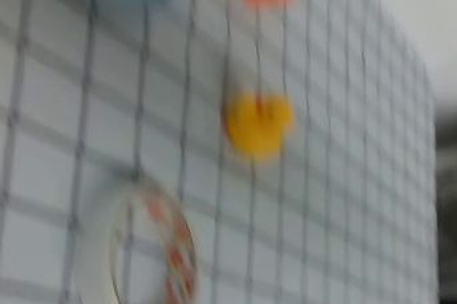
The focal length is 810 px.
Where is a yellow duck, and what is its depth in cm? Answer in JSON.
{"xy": [259, 121], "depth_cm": 54.2}
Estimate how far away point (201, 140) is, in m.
0.520
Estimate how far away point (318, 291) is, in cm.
66.6
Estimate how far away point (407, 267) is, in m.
0.892
